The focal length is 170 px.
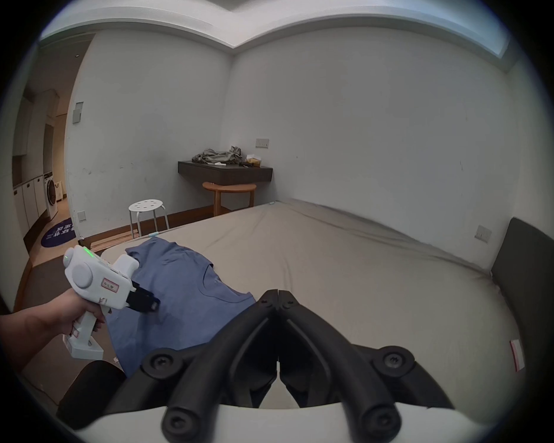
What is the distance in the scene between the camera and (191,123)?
1606mm

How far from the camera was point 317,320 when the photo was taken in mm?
73

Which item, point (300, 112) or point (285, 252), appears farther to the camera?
point (300, 112)

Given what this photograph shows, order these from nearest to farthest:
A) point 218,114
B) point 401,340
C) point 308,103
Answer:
point 401,340 < point 308,103 < point 218,114

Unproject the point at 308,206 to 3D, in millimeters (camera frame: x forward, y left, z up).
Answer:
(1351, -260, 122)

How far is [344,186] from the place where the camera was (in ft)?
4.148

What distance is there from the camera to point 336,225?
1.029 m

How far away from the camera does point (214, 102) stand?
170.7 centimetres

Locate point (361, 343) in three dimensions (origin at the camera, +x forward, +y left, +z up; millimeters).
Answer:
(312, -211, -302)

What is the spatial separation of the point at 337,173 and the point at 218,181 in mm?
953

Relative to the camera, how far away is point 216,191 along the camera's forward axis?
44.76 inches

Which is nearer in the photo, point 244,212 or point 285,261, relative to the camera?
point 285,261

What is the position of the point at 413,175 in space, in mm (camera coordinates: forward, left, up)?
(917, -974, 329)

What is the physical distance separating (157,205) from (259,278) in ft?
3.760

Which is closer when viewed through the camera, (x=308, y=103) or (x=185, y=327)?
(x=185, y=327)

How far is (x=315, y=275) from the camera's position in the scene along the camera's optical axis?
0.562 meters

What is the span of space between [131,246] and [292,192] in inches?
52.73

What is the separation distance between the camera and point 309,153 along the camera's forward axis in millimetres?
1370

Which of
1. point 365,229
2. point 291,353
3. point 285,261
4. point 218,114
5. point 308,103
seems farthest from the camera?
point 218,114

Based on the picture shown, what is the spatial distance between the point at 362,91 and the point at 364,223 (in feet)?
3.423

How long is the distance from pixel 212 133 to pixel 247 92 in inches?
26.68

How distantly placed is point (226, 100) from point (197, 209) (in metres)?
1.529

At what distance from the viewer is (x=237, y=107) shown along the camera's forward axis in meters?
1.707
